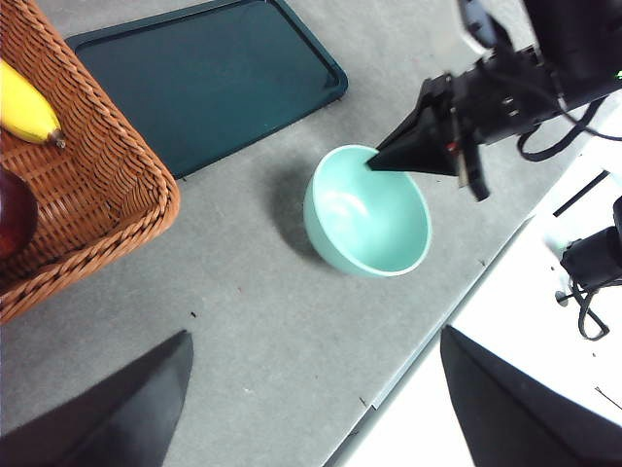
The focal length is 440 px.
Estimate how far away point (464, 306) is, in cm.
46.2
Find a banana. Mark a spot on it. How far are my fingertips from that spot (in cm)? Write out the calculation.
Where the fingertips would meet: at (321, 340), depth ≈ 12.3 cm
Banana: at (28, 106), depth ≈ 31.5 cm
Ahead = object depth − fingertip depth = 31.5 − 12.3 = 19.2 cm
Right of the fingertips ≈ -20.7 cm
Down from the fingertips ≈ -12.0 cm
Total distance = √(ahead² + right² + down²) = √(19.2² + (-20.7)² + (-12.0)²) = 30.7 cm
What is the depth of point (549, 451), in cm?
7.3
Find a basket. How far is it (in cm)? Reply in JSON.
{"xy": [96, 204], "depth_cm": 34.7}
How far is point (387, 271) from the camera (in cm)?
36.7
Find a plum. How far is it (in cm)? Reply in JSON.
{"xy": [17, 214], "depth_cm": 27.6}
